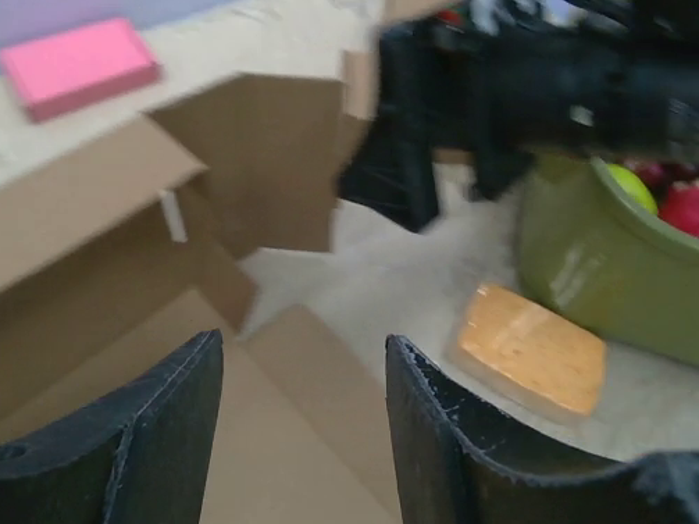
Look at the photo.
What distance is the point at <348, 412> from the camera at, in mm? Answer in JSON. Answer: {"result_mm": 399}
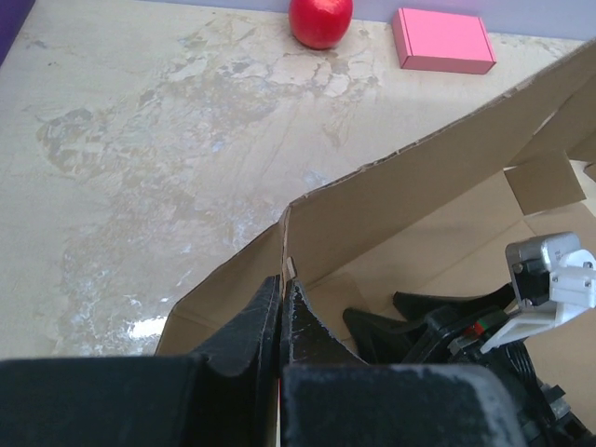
What distance is the point at <175, 16> from the camera at, in mm? Answer in JSON. Answer: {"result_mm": 442}
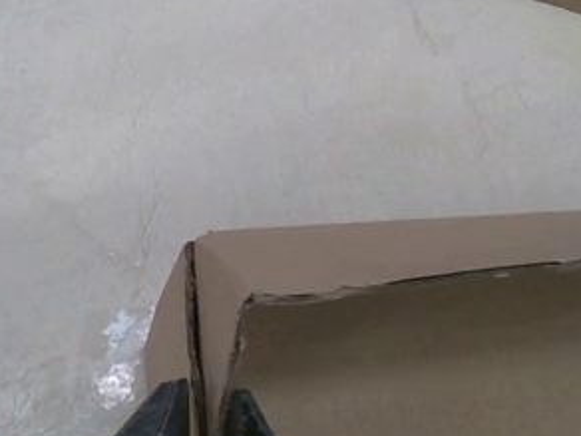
What distance is the point at <548, 367> from the camera at, in mm? Answer in JSON. Answer: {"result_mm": 164}
